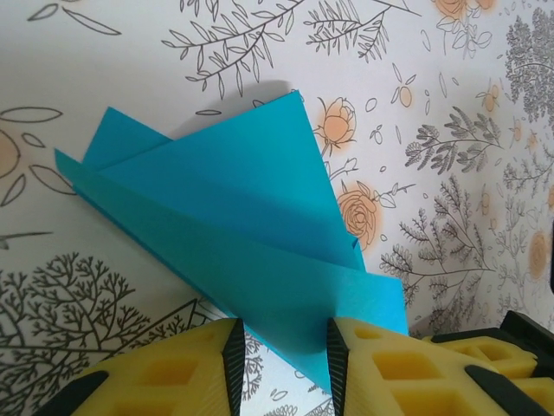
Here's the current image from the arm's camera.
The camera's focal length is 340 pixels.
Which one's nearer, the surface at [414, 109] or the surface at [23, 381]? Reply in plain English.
Between the surface at [414, 109] and the surface at [23, 381], the one more in the foreground is the surface at [23, 381].
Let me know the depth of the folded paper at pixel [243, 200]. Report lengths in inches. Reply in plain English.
Seen from the camera, the folded paper at pixel [243, 200] lies at a depth of 3.9 inches.
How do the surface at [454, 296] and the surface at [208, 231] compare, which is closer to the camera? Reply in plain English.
Of the surface at [454, 296] and the surface at [208, 231], nearest the camera position is the surface at [208, 231].
